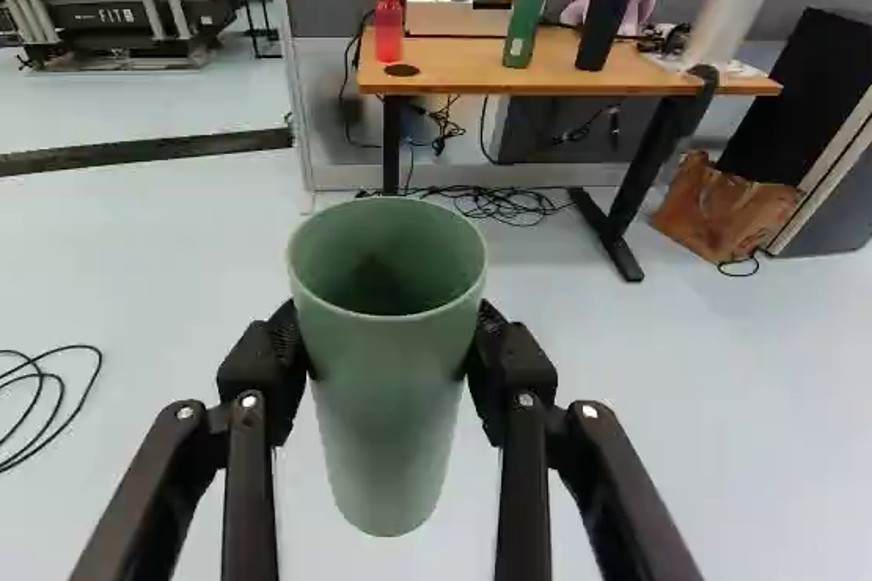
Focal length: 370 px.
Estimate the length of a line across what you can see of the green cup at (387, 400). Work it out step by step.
Physical size ~ 17.0 cm
Edges: (387, 198), (387, 536)
Apparent size = 536 - 198 = 338 px
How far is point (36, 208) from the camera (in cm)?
160.1
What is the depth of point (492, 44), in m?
1.107
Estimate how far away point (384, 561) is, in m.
0.709
